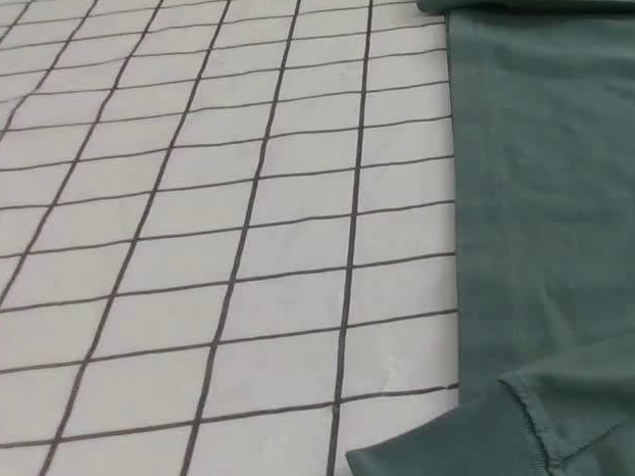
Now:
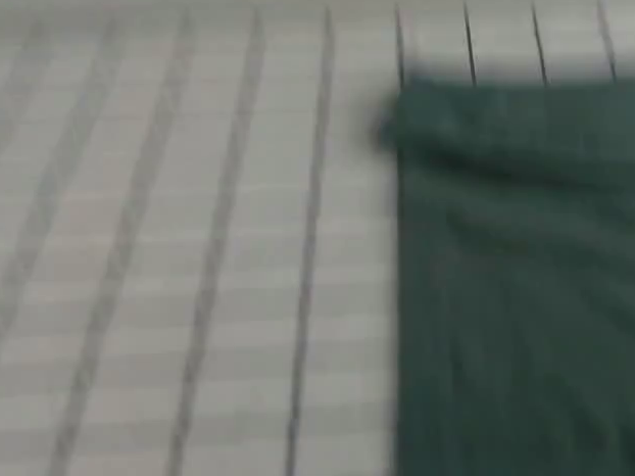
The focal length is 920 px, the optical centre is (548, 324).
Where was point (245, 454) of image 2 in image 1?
[311, 247]
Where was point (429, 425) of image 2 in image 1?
[488, 212]
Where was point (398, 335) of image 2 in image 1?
[457, 166]
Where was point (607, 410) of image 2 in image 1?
out of view
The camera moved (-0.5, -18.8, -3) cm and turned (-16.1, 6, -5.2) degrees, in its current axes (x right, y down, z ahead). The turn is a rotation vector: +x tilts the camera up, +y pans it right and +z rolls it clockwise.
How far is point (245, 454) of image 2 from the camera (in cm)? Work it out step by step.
Match in image 1: (311, 247)
Lens distortion: small
Without the rotation = (311, 247) rotated by (16.1, -6, 5.2) degrees = (205, -64)
Shift in y = -64 − 454 = -518 px
Pixels from centre = -64 − 324 = -388 px
Depth = (focal length × move down − pixels from centre × move ahead) ÷ shift = (920 × (-18.8) − (-388) × (-3)) ÷ (-518) = (-17296 − 1164) ÷ (-518) = -18460 ÷ (-518) = 35.6 cm
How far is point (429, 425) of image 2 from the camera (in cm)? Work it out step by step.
Match in image 1: (488, 212)
Lens distortion: small
Without the rotation = (488, 212) rotated by (16.1, -6, 5.2) degrees = (405, -81)
Shift in y = -81 − 425 = -506 px
Pixels from centre = -81 − 324 = -405 px
Depth = (focal length × move down − pixels from centre × move ahead) ÷ shift = (920 × (-18.8) − (-405) × (-3)) ÷ (-506) = (-17296 − 1215) ÷ (-506) = -18511 ÷ (-506) = 36.6 cm
